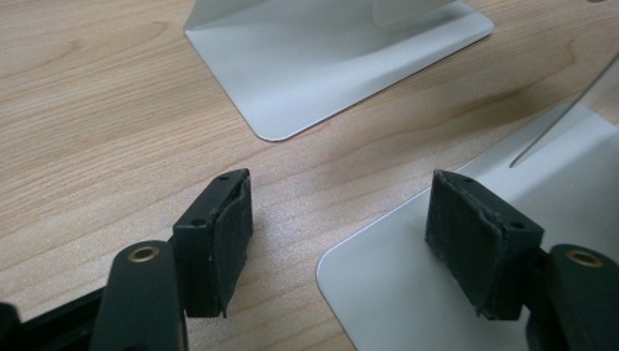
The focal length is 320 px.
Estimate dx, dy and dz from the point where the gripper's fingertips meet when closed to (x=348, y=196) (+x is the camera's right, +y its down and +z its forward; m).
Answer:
(0.004, 0.000, 0.001)

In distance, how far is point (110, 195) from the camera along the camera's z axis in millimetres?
114

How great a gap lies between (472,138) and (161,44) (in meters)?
0.150

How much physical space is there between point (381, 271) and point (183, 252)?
63 mm

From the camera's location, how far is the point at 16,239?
0.345 ft

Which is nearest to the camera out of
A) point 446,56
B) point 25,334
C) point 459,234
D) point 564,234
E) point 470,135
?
point 25,334

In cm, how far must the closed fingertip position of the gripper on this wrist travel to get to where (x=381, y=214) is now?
1.7

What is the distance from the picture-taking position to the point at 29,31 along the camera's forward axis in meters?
0.159

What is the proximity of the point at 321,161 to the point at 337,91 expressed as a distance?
3.8cm

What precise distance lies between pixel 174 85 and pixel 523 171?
5.86 inches

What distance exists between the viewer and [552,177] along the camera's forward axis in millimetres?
119

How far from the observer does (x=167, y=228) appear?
0.353ft

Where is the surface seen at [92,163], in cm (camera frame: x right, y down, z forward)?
(-8.3, -0.5, 12.0)

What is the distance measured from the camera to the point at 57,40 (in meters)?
0.156

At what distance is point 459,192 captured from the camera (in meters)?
0.080

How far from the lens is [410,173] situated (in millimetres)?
120

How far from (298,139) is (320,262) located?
1.95 inches

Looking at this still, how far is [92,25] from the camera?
0.162m

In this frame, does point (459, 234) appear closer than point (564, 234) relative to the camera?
Yes

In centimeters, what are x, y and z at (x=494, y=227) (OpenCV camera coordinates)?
(3.9, 1.1, 6.7)

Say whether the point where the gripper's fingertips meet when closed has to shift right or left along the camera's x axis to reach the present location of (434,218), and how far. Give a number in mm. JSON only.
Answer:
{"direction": "right", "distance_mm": 26}

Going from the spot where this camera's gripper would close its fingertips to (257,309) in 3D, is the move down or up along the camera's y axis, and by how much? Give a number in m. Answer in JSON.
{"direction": "down", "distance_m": 0.033}

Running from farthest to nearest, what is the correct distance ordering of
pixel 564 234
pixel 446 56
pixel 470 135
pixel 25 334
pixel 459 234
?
pixel 446 56 > pixel 470 135 > pixel 564 234 > pixel 459 234 > pixel 25 334

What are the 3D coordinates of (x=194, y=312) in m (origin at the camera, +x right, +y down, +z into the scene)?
(-0.024, 0.029, 0.067)

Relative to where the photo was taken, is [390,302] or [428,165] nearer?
[390,302]

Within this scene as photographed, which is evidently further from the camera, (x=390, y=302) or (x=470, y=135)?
(x=470, y=135)

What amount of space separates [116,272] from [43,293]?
66 millimetres
